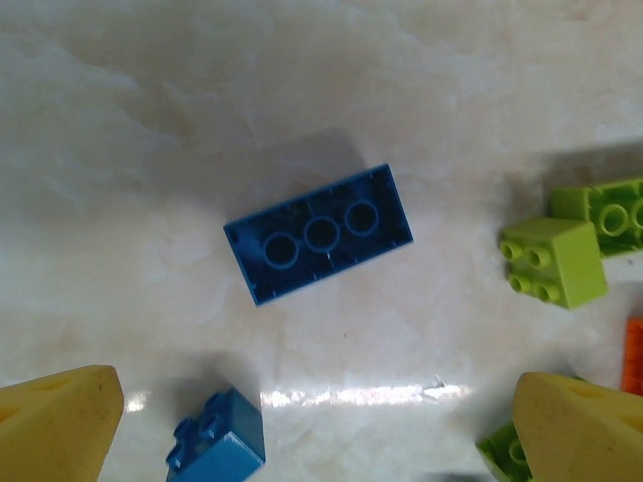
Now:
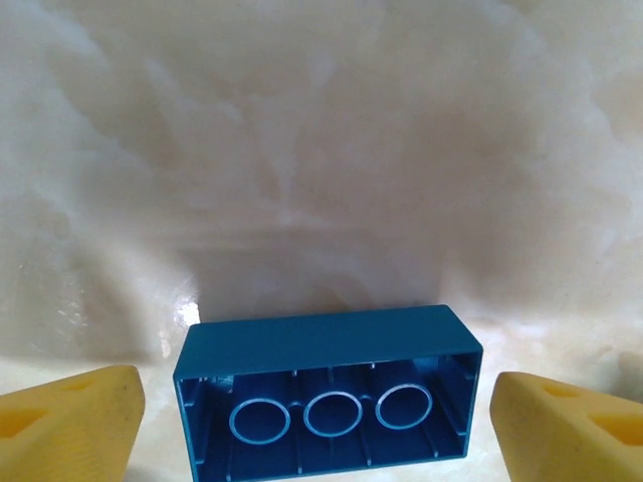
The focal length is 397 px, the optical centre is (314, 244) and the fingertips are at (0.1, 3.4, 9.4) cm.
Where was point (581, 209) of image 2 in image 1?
[428, 90]
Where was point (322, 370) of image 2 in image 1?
[304, 205]
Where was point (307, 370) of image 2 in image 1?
[295, 203]
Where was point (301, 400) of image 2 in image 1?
[300, 230]
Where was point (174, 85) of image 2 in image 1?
[179, 91]
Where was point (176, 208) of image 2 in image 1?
[199, 157]
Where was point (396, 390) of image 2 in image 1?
[352, 207]
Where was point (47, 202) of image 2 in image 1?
[129, 174]
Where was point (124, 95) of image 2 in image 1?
[155, 104]
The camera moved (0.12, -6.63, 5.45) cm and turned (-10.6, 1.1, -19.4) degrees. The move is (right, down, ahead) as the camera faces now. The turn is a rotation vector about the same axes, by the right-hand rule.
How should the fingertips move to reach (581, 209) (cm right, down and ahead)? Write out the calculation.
Match in image 1: (428, 90)
Lens distortion: small
Without the rotation = (428, 90) rotated by (10.6, -1.1, 19.4) degrees = (490, 52)
Parallax in y = 52 - 209 = -157 px
Pixels from centre = 52 - 244 = -192 px
Depth = (focal length * move down - pixels from centre * move ahead) / parallax = (397 * (-6.63) - (-192) * 5.45) / (-157) = (-2632.11 - (-1046.4)) / (-157) = -1585.71 / (-157) = 10.1 cm
Right of the camera = (x - centre x) * depth / focal length = (581 - 314) * 10.1 / 397 = 6.8 cm
Down from the camera = (y - centre y) * depth / focal length = (209 - 244) * 10.1 / 397 = -0.9 cm
Offset = (right, down, depth) - fingertips = (6.8, -0.9, 10.1) - (0.1, 3.4, 9.4) = (6.7, -4.3, 0.7) cm
Between the fingers? no
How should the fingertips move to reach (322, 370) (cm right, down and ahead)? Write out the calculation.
Match in image 1: (304, 205)
Lens distortion: small
Without the rotation = (304, 205) rotated by (10.6, -1.1, 19.4) degrees = (323, 128)
Parallax in y = 128 - 370 = -242 px
Pixels from centre = 128 - 244 = -116 px
Depth = (focal length * move down - pixels from centre * move ahead) / parallax = (397 * (-6.63) - (-116) * 5.45) / (-242) = (-2632.11 - (-632.2)) / (-242) = -1999.91 / (-242) = 8.3 cm
Right of the camera = (x - centre x) * depth / focal length = (322 - 314) * 8.3 / 397 = 0.2 cm
Down from the camera = (y - centre y) * depth / focal length = (370 - 244) * 8.3 / 397 = 2.6 cm
Offset = (right, down, depth) - fingertips = (0.2, 2.6, 8.3) - (0.1, 3.4, 9.4) = (0.1, -0.8, -1.1) cm
Between the fingers? maybe
